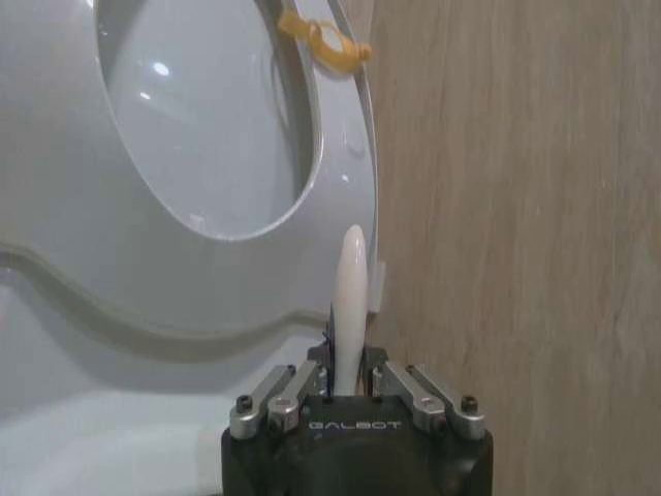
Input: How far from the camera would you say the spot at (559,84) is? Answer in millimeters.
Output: It's 482 mm away.
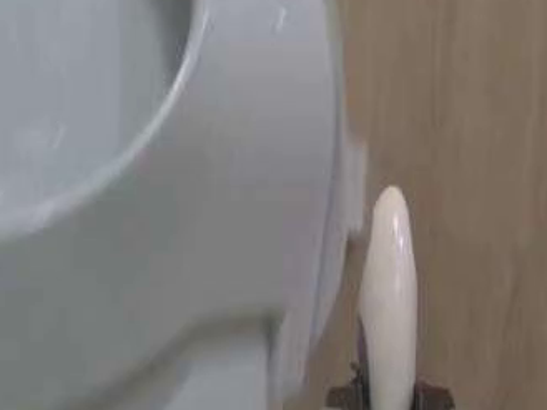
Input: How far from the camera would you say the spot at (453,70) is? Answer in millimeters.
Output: It's 502 mm away.
